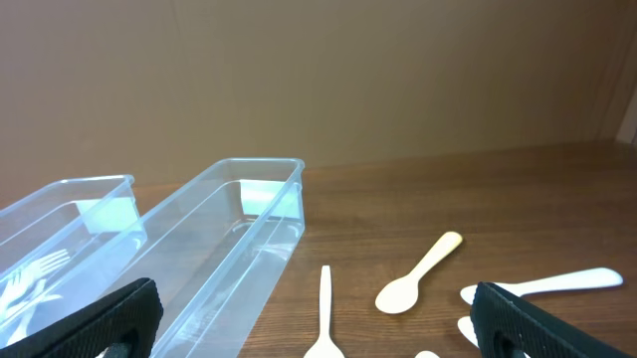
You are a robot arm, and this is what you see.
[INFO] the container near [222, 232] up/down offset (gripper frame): down 7.2 inches
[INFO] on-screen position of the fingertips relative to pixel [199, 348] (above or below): above
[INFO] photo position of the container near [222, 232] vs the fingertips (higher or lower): higher
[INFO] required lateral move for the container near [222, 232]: left
